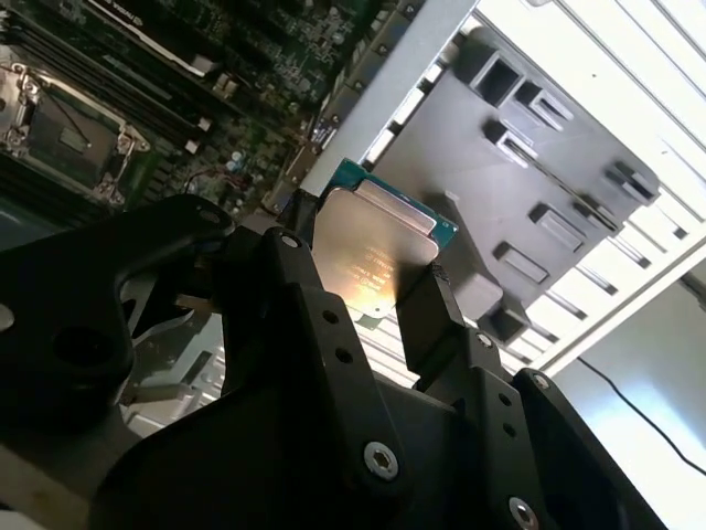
Which is closer to where the photo was taken from, point (567, 165) or point (44, 325)? -> point (44, 325)
Which of point (343, 339) and point (612, 70) is at the front, depth-wise? -> point (343, 339)
I'd like to know the distance between point (400, 88) and point (343, 339). [centimeters] -> 13.3
How much distance lies between point (567, 165) and point (44, 325), point to point? [centimeters] -> 39.5
Please identify which of point (413, 378) and point (400, 88) is nearest the camera. -> point (400, 88)
I'd like the distance from the camera to point (577, 510). [centimeters] -> 8.8
How far is point (612, 70) located from point (413, 378)? [centimeters] -> 35.7
